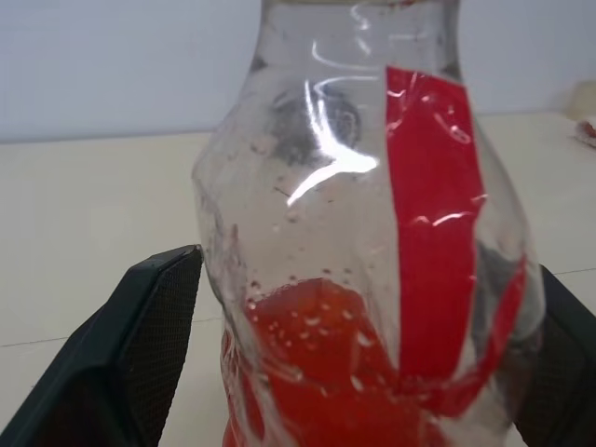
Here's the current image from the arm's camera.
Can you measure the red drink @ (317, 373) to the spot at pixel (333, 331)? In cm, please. 0.9
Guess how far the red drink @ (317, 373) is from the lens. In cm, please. 6.4
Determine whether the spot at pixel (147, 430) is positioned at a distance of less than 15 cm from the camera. yes
